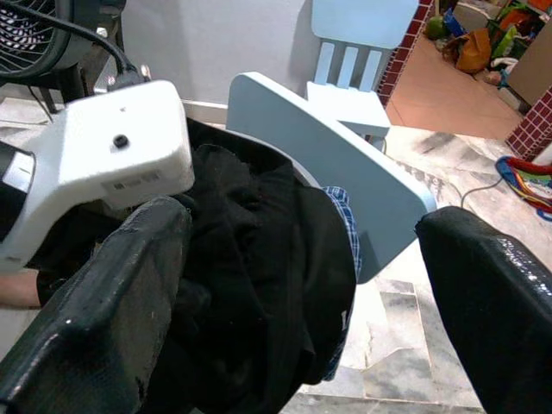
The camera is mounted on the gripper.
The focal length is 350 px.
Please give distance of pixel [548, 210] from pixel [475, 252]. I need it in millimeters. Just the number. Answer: 1741
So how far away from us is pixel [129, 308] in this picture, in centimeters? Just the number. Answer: 6.4
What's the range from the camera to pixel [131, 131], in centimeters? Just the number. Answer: 13.1
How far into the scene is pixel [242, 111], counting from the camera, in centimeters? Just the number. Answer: 53.1
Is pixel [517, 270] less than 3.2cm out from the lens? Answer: no
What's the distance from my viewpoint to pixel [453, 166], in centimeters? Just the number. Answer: 156.0
